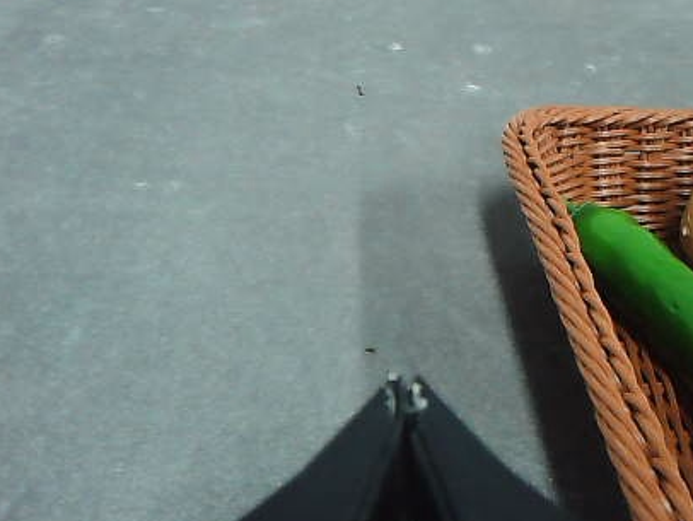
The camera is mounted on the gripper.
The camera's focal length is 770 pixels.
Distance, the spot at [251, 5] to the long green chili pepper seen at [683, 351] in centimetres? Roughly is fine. about 47 centimeters
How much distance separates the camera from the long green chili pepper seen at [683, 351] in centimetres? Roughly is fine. about 27 centimeters
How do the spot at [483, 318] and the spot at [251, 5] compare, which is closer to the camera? the spot at [483, 318]
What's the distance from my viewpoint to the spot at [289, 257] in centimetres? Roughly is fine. about 35 centimeters
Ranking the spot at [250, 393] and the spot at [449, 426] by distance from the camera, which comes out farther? the spot at [250, 393]
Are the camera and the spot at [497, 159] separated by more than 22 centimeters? yes
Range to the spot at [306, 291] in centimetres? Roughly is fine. about 34 centimeters
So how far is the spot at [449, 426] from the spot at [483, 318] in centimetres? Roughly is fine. about 22 centimeters
